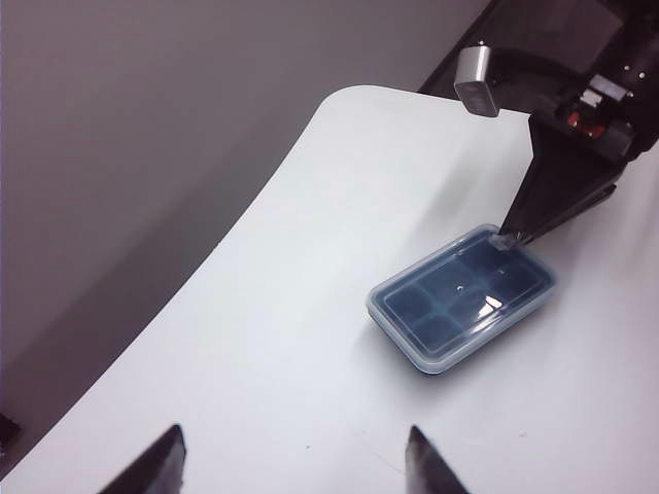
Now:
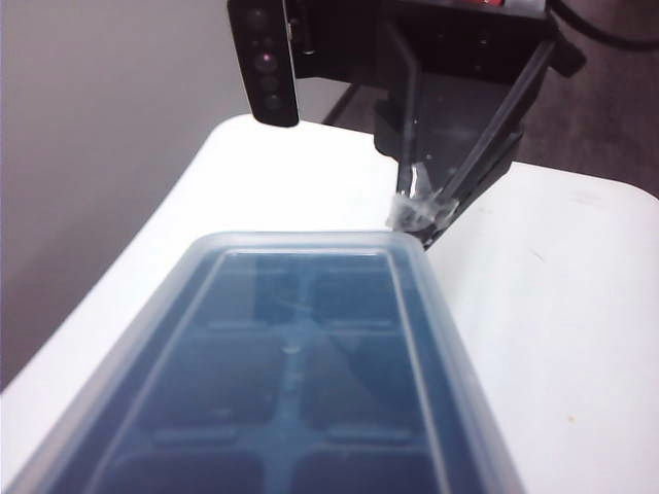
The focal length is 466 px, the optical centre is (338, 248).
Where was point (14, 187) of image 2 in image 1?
[148, 153]
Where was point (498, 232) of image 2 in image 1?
[637, 212]
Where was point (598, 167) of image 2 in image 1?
out of view
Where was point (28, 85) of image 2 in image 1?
[164, 58]
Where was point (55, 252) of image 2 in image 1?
[176, 215]
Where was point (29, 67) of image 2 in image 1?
[165, 41]
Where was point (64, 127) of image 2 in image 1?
[191, 99]
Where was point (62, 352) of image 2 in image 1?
[205, 296]
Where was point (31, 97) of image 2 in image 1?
[166, 69]
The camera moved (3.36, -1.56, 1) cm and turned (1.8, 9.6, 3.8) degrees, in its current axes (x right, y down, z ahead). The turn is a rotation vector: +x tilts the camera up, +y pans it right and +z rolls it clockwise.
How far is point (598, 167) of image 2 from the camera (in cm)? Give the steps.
Same point in image 1: out of view, so can't triangulate
Depth ≈ 155.9 cm
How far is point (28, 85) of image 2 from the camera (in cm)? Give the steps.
Same point in image 1: (164, 58)
Lens distortion: small
With the camera's turn undone = (164, 58) rotated by (-1.8, -9.6, -3.8) degrees = (58, 75)
Shift in x = 58 − 28 = 30 px
Pixels from centre = 58 − 338 = -280 px
Depth = (focal length × move right − pixels from centre × move ahead) / shift = (466 × 3.36 − (-280) × 1) / 30 = (1565.76 − (-280)) / 30 = 1845.76 / 30 = 61.5 cm
